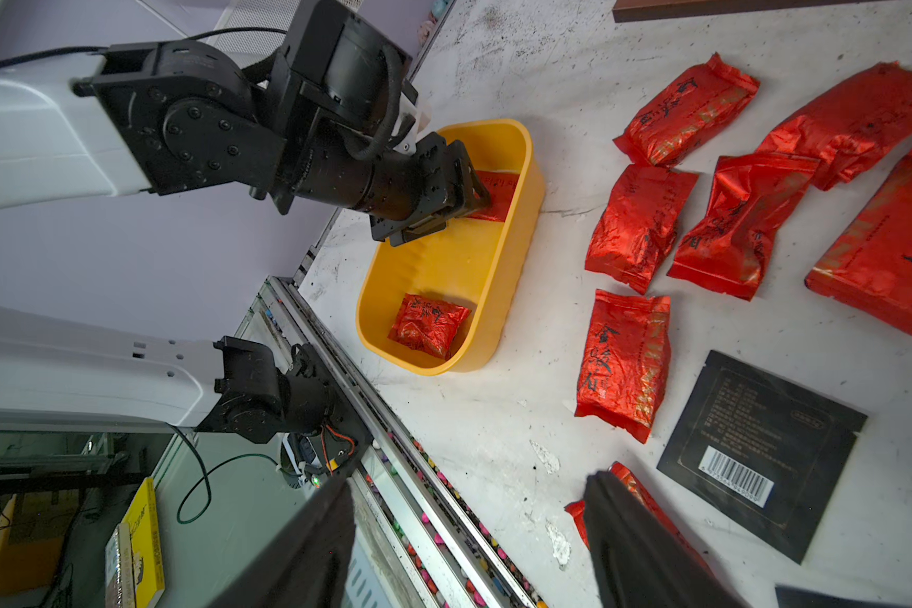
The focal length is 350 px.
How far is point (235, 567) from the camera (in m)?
0.47
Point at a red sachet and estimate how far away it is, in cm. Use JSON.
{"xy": [854, 123], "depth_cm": 22.0}
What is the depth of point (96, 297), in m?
0.52
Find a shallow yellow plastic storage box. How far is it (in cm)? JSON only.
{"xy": [463, 265], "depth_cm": 40.4}
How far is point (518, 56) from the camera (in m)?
0.46
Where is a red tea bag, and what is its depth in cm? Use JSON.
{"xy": [689, 112], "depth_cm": 28.7}
